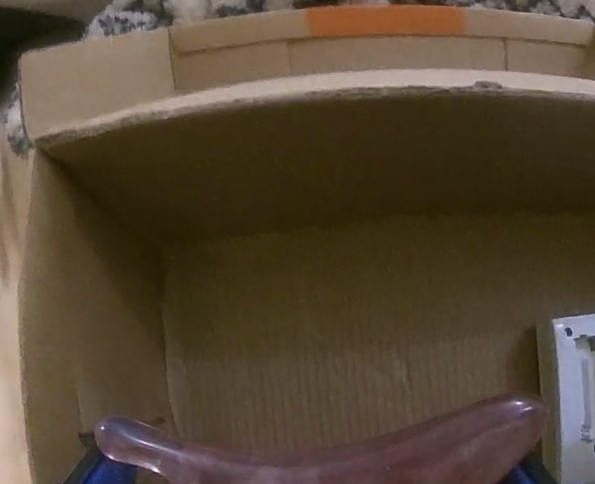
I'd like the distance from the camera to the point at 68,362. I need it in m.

0.120 metres

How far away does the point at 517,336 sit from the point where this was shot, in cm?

19.4 centimetres

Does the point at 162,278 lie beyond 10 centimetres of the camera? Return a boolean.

true

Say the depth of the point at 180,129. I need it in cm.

12.1 centimetres

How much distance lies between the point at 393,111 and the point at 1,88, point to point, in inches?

19.1 inches

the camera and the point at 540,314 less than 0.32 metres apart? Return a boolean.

true

